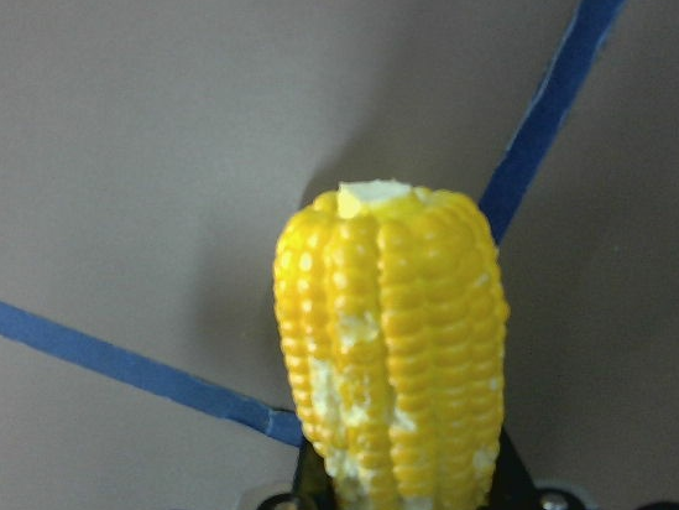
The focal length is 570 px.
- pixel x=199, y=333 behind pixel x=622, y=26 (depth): 2.5 cm
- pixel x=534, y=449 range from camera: 16.9 cm
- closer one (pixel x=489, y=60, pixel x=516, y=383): pixel x=489, y=60
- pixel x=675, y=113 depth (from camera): 14.2 cm
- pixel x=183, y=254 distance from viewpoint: 15.6 cm
